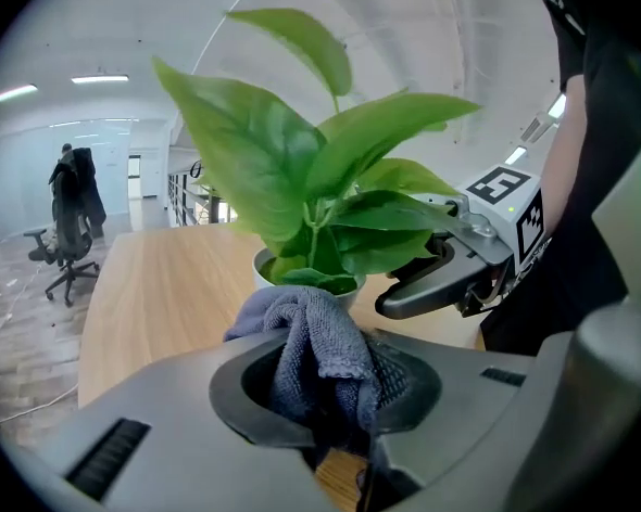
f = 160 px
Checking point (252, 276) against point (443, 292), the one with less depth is point (443, 292).
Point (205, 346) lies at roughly 148 mm from the camera.
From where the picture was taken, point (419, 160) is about 4598 mm away.
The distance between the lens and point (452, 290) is 113 mm.
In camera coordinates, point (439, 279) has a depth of 116 mm.
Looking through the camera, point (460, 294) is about 116 mm away.
